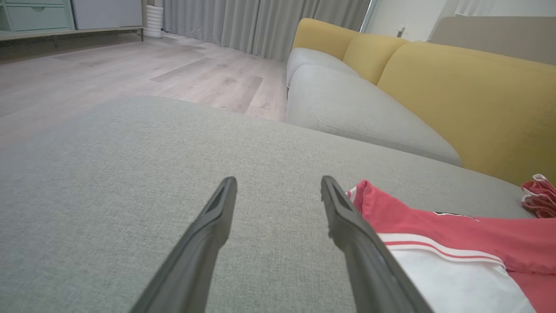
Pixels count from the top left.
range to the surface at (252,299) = 164 millimeters
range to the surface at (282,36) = 3269 millimeters
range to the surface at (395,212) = 234 millimeters
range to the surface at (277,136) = 382 millimeters
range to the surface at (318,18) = 3114 millimeters
